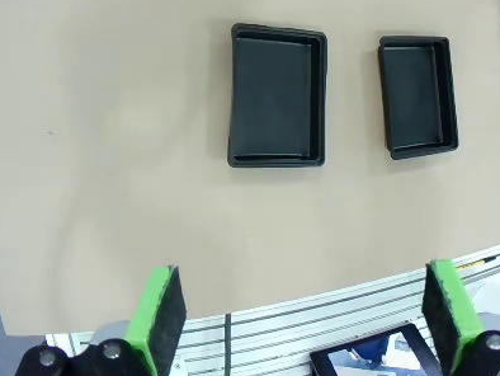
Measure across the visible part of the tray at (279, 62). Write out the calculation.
Real size: about 13.0 cm
Opposite edges: (232, 95), (323, 97)
Apparent size = sqrt((323 - 232)^2 + (97 - 95)^2) = 91 px
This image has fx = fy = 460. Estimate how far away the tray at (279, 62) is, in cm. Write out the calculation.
Distance from the camera = focal length * real size / apparent size = 460 * 13.0 / 91 = 65.7 cm
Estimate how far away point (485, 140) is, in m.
0.803
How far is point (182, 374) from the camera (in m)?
0.721
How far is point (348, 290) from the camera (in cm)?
85.4
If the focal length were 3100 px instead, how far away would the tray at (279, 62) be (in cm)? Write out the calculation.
Distance from the camera = focal length * real size / apparent size = 3100 * 13.0 / 91 = 442.9 cm
